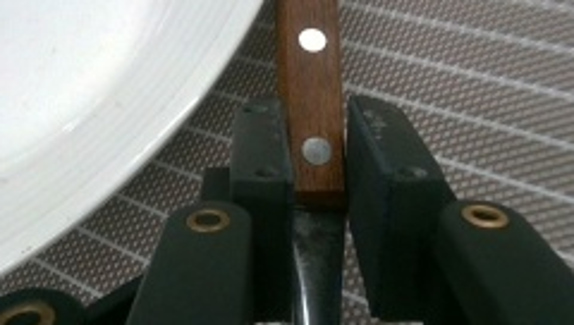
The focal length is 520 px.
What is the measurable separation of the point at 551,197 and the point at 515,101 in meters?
0.026

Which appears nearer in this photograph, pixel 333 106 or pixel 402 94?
pixel 333 106

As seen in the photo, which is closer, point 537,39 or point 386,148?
point 386,148

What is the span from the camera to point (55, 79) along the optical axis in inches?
6.21

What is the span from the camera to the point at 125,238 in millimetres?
140

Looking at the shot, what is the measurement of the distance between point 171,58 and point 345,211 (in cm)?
5.2

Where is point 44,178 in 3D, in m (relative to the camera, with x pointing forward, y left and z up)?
(0.113, 0.053, -0.003)

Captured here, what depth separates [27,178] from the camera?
11.7 centimetres

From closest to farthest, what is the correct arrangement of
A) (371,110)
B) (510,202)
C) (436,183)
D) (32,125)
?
(436,183) → (371,110) → (510,202) → (32,125)

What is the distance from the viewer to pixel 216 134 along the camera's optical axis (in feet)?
0.479

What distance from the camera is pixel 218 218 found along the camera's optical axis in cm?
7.5

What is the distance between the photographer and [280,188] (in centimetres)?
7.8

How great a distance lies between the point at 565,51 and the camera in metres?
0.131

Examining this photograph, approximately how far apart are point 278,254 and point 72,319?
3.2 cm

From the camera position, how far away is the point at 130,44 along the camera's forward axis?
15.5cm

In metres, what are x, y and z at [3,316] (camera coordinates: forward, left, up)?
(0.060, 0.033, -0.018)

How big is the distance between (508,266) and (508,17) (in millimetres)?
97
